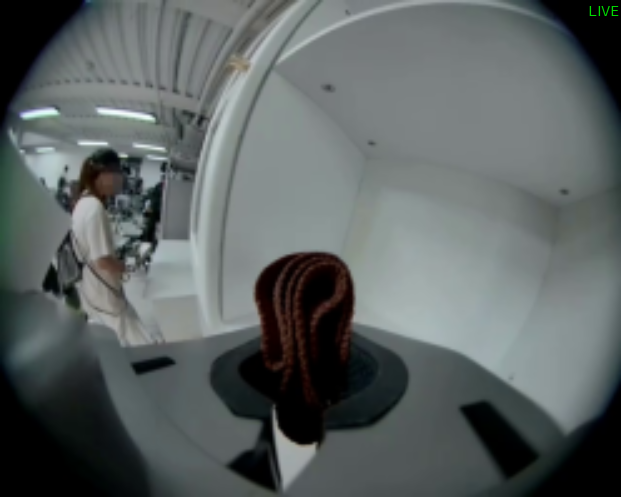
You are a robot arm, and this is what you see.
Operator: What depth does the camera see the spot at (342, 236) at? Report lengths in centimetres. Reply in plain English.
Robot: Close to 29.9 centimeters.
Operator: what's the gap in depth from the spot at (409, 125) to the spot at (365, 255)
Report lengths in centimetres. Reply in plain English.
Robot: Depth difference is 13.6 centimeters.
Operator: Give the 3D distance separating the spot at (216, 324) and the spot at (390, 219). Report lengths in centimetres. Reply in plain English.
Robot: Roughly 32.3 centimeters in a straight line.
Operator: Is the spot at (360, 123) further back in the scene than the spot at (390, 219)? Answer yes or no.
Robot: No
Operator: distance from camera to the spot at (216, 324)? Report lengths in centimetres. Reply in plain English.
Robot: About 15.5 centimeters from the camera.
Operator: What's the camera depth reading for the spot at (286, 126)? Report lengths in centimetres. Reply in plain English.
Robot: The camera is 14.5 centimeters from the spot at (286, 126).
